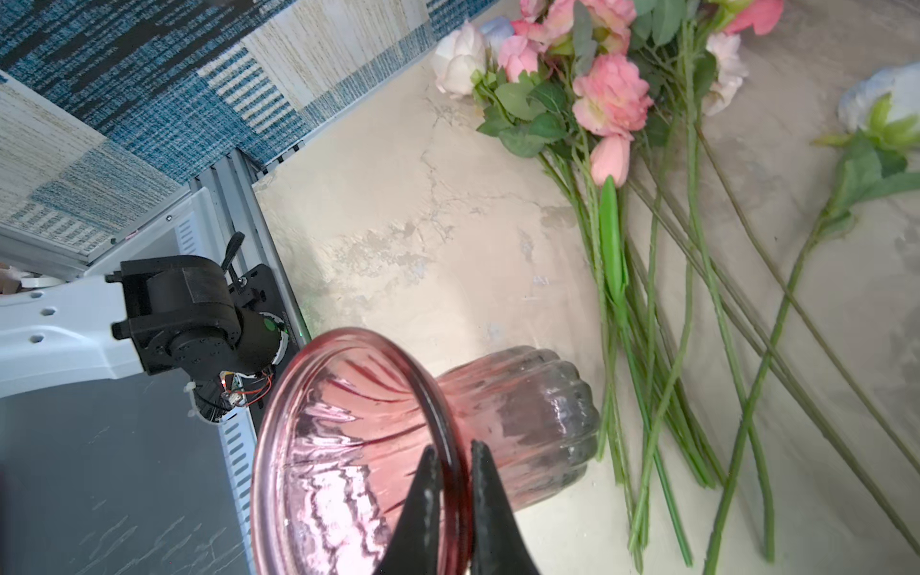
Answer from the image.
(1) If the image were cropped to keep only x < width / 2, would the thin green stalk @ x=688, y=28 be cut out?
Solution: yes
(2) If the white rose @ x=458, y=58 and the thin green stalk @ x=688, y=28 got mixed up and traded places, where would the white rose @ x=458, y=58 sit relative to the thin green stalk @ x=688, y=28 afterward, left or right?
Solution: right
